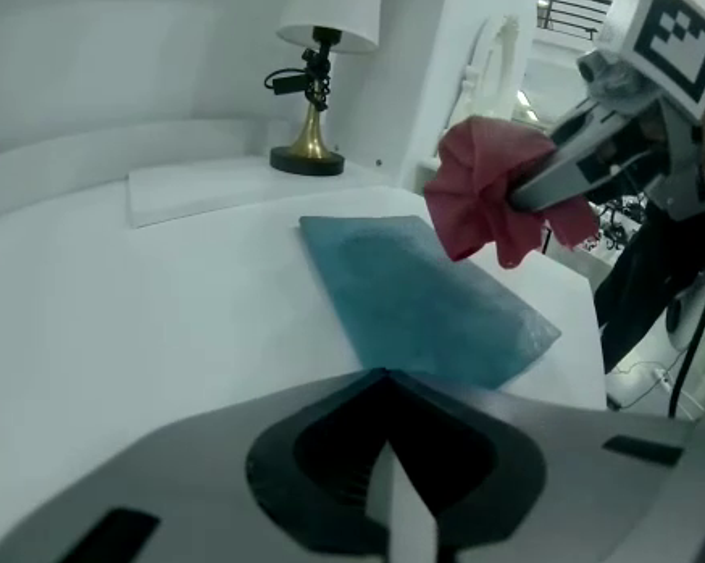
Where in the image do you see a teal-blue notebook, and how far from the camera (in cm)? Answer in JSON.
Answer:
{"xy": [426, 302], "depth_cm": 17.0}

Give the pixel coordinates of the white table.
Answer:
(113, 315)

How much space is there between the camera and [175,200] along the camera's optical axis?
22.8cm

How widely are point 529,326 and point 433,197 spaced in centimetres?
13.5

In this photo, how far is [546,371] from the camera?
13.5 centimetres

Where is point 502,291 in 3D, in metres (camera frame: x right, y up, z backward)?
(0.136, -0.012, -0.198)

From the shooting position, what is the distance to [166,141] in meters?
0.304

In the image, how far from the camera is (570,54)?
1.606 meters

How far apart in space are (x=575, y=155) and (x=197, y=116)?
1.715ft

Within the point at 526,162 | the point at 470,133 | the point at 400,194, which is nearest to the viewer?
the point at 526,162

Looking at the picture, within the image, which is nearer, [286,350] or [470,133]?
[286,350]

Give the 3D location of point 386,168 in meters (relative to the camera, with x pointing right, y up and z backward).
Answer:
(0.064, 0.221, -0.439)

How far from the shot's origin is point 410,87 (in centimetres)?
33.3

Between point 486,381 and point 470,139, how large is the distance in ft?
0.577

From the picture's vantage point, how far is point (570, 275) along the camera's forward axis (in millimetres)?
263

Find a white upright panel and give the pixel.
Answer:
[491,25]

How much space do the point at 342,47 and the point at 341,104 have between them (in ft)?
0.532

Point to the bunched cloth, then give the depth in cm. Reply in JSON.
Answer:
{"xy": [481, 196], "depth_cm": 15.9}

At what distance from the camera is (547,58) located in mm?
1862

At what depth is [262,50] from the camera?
0.326 metres

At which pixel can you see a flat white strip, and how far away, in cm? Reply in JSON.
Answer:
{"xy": [208, 192], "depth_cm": 25.5}

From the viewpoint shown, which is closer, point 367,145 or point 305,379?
point 305,379
